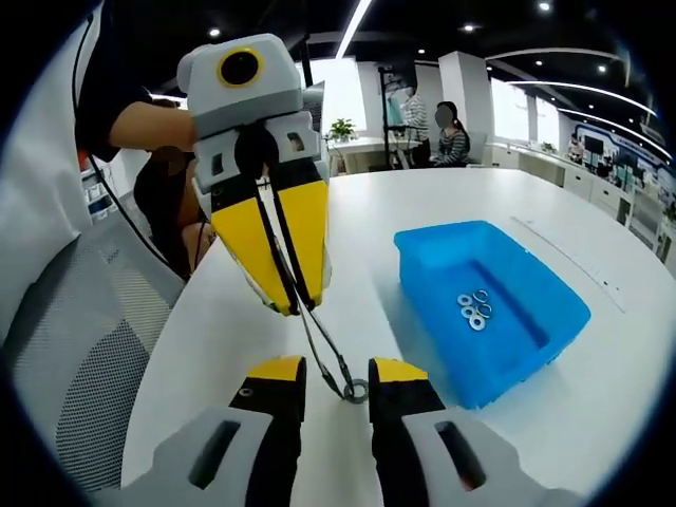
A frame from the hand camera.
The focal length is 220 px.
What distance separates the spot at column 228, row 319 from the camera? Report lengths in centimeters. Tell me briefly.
The spot at column 228, row 319 has a depth from the camera of 20.5 centimetres.
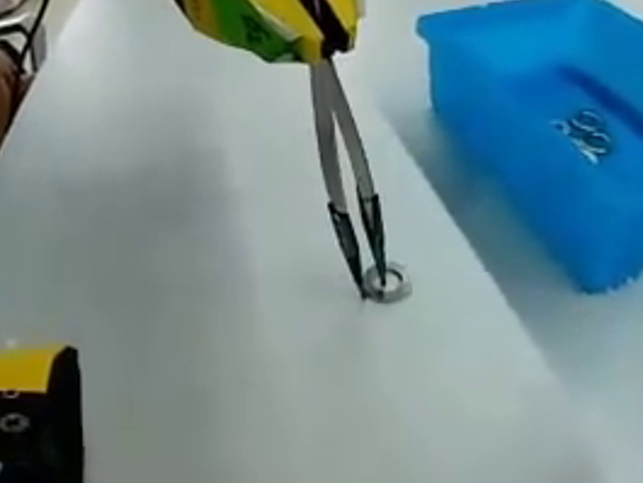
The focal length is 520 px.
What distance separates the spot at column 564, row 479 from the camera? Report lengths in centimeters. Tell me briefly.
The spot at column 564, row 479 has a depth from the camera of 13.0 centimetres.
